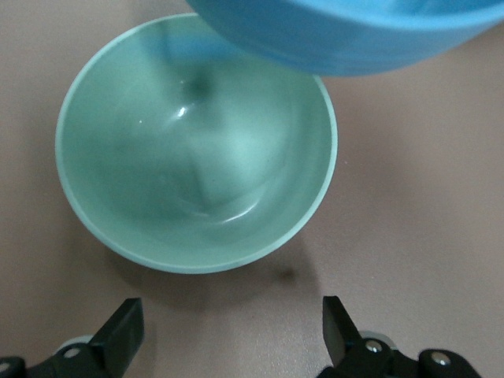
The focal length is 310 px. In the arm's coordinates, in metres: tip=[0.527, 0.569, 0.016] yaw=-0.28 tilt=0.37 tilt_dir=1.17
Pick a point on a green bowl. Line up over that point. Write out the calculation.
Green bowl: at (197, 146)
Spot straight below the gripper: (234, 297)
Error right in the picture ≈ -0.024 m
Error up in the picture ≈ 0.092 m
Picture right, in the arm's axes = (cos(yaw), sin(yaw)) = (cos(-0.28), sin(-0.28)) = (0.961, -0.276)
Picture up, in the arm's axes = (-sin(yaw), cos(yaw)) = (0.276, 0.961)
Move = error right × picture right + error up × picture up = -0.024 × (0.961, -0.276) + 0.092 × (0.276, 0.961) = (0.002, 0.095) m
New position = tip + move = (0.527, 0.569) + (0.002, 0.095) = (0.529, 0.664) m
Distance to move = √(0.002² + 0.095²) = 0.095 m
Already lined up (within 0.02 m)? 0.095 ≥ 0.02, so no
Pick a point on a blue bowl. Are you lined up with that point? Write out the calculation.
Blue bowl: at (323, 37)
Spot straight below the gripper: (234, 297)
Error right in the picture ≈ 0.027 m
Error up in the picture ≈ 0.083 m
Picture right, in the arm's axes = (cos(yaw), sin(yaw)) = (cos(-0.28), sin(-0.28)) = (0.961, -0.276)
Picture up, in the arm's axes = (-sin(yaw), cos(yaw)) = (0.276, 0.961)
Move = error right × picture right + error up × picture up = 0.027 × (0.961, -0.276) + 0.083 × (0.276, 0.961) = (0.049, 0.072) m
New position = tip + move = (0.527, 0.569) + (0.049, 0.072) = (0.576, 0.641) m
Distance to move = √(0.049² + 0.072²) = 0.087 m
Lined up (within 0.02 m)? 0.087 ≥ 0.02, so no
